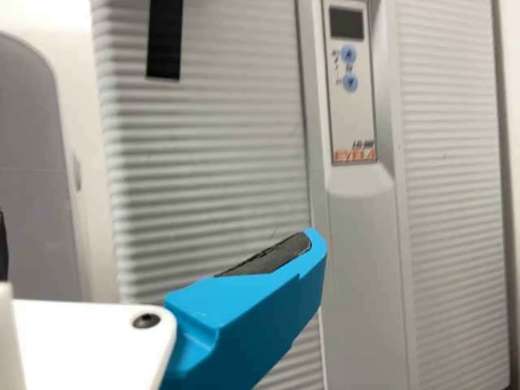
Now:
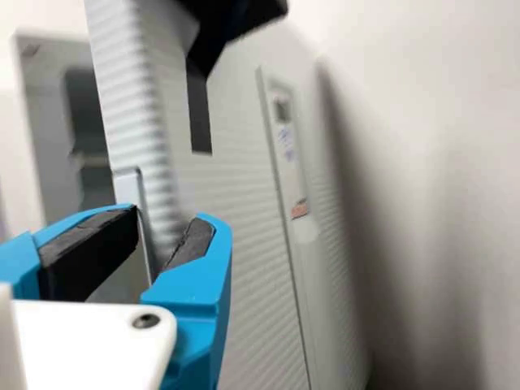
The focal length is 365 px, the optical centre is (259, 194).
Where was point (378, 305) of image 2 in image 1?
out of view
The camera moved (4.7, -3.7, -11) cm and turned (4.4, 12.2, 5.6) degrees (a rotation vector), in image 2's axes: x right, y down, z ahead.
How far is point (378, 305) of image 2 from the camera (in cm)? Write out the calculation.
Same point in image 1: out of view, so can't triangulate
Estimated depth ≈ 39.7 cm
